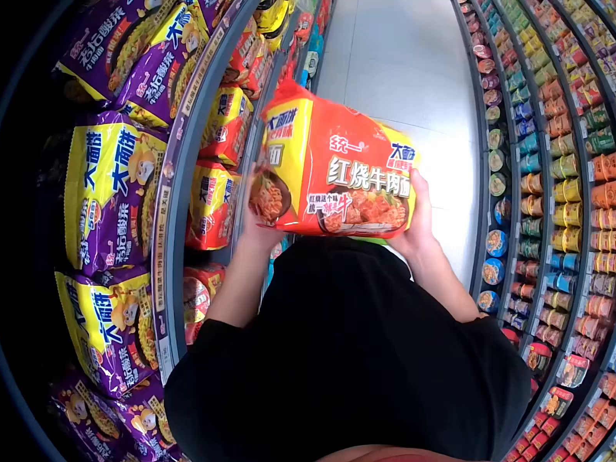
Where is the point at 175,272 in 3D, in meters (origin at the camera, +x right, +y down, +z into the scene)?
(-0.225, 0.067, 0.352)

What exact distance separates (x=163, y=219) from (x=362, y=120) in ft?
1.057

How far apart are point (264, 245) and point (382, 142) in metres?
0.254

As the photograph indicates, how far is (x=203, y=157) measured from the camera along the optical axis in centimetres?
56.3

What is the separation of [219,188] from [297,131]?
404 mm

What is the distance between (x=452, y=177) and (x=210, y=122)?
198.1 centimetres

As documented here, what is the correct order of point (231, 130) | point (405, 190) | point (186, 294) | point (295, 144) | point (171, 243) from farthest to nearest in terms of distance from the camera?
point (231, 130), point (186, 294), point (171, 243), point (405, 190), point (295, 144)

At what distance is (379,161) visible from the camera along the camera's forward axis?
260mm

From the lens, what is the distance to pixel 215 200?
0.552 metres

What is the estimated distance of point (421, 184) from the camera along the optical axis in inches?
11.65

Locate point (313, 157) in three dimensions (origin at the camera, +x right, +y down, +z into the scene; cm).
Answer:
(0.4, -6.8, 21.3)

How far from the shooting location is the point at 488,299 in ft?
4.185

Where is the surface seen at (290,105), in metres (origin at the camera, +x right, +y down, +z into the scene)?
(-0.020, -0.121, 0.209)

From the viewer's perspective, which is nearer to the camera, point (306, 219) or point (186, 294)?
point (306, 219)

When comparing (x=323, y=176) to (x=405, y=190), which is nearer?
(x=323, y=176)

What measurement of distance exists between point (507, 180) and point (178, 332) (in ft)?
6.386

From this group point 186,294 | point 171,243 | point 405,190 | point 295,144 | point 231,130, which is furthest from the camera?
point 231,130

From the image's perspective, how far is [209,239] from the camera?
55.6cm

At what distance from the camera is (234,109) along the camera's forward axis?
551 millimetres

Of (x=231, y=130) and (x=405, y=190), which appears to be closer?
(x=405, y=190)

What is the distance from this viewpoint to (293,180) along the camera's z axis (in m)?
0.211

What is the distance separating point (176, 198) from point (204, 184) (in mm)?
211

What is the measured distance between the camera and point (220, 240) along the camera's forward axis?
0.599m
